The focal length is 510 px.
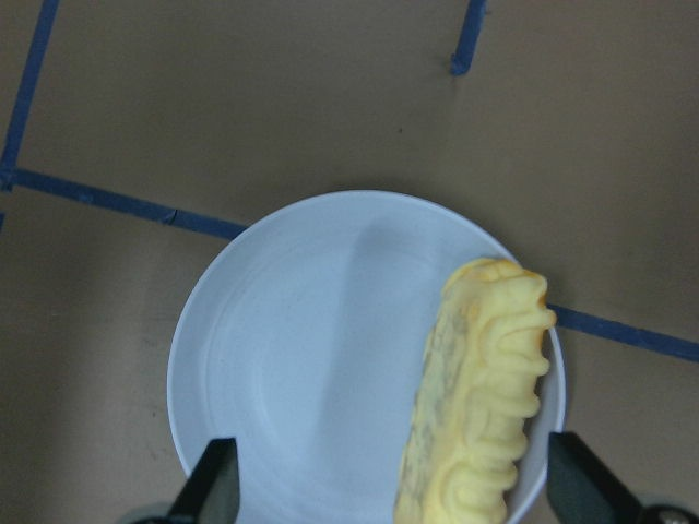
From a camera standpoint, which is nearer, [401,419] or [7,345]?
[401,419]

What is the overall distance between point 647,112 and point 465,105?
9.6 cm

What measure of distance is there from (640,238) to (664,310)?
4.0 cm

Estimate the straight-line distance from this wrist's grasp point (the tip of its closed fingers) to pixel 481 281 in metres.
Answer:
0.095

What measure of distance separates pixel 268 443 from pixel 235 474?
0.465ft

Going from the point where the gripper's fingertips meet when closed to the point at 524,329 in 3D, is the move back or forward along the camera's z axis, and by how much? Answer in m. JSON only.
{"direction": "forward", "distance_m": 0.051}

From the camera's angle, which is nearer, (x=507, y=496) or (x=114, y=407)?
(x=507, y=496)

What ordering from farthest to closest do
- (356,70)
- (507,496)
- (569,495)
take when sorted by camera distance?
(356,70)
(507,496)
(569,495)

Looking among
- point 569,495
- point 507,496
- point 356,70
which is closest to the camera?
point 569,495

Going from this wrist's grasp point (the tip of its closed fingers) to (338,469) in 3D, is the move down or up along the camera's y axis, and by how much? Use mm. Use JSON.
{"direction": "down", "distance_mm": 55}

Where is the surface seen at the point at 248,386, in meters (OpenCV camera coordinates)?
(-0.056, 0.068, 0.278)

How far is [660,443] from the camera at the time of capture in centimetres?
26.6

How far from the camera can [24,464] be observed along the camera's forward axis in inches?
11.48

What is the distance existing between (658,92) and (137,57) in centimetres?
29.1

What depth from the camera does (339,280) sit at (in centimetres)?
27.9

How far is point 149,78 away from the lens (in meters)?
0.293

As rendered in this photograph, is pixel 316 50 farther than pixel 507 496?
Yes

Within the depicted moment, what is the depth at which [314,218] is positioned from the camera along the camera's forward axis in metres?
0.263

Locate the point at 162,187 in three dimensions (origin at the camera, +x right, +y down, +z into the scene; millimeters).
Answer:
(-108, -43, 291)

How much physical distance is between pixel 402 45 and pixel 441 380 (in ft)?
0.598

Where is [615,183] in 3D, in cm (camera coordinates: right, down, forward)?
(14.1, -4.2, 27.1)

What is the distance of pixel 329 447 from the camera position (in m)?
0.276

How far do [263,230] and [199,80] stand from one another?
0.102 meters

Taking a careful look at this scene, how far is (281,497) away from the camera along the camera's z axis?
0.273 meters

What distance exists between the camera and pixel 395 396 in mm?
275

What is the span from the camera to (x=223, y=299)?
0.270 m

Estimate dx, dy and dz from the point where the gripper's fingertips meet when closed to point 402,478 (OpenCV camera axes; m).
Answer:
(0.013, 0.049, 0.090)
